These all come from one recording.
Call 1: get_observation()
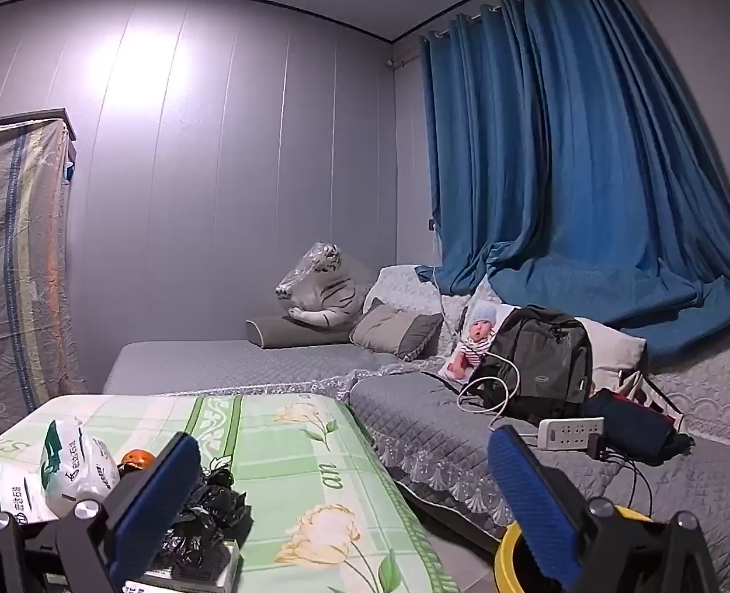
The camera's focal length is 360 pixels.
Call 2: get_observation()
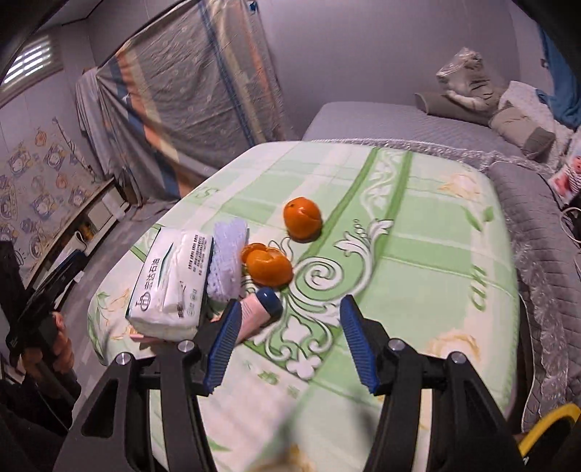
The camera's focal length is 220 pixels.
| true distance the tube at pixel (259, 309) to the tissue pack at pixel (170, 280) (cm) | 11 |
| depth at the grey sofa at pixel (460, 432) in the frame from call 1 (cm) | 93 |
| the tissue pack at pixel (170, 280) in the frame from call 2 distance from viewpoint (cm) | 22 |
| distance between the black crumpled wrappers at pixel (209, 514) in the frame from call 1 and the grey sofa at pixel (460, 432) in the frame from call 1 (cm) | 80 |
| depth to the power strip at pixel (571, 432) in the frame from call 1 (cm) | 75 |
